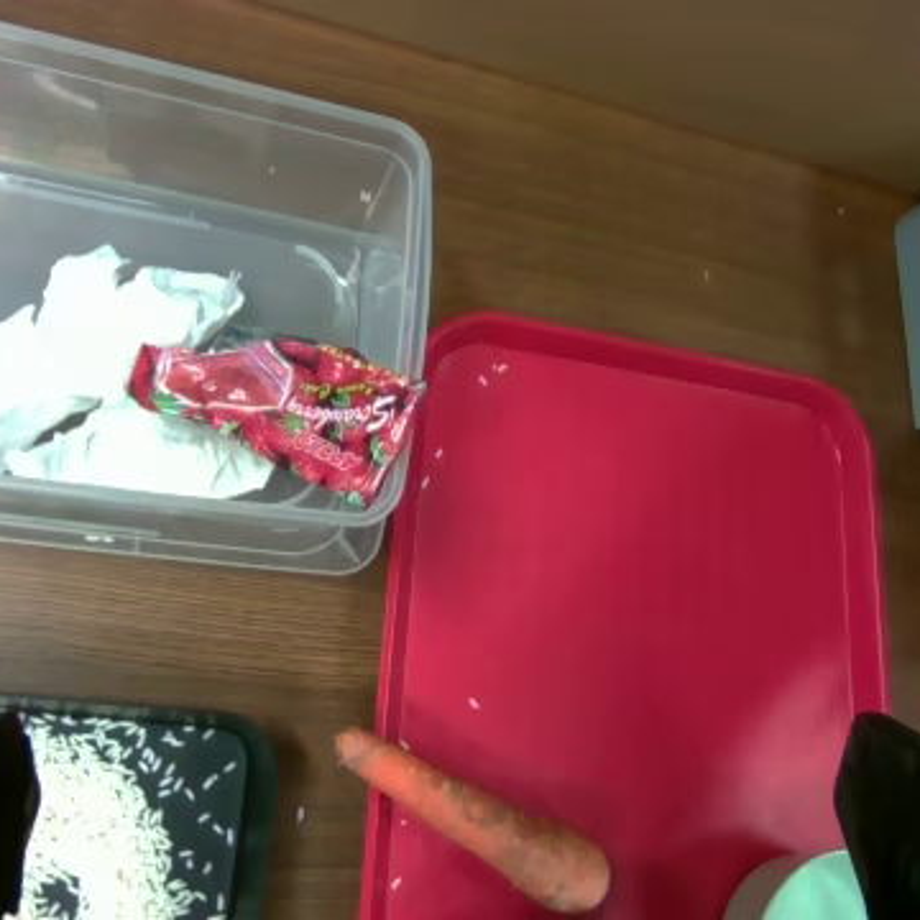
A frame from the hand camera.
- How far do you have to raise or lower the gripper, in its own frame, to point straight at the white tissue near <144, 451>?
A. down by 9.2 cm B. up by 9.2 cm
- A
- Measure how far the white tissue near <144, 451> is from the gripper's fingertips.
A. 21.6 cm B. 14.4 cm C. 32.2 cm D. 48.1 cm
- C
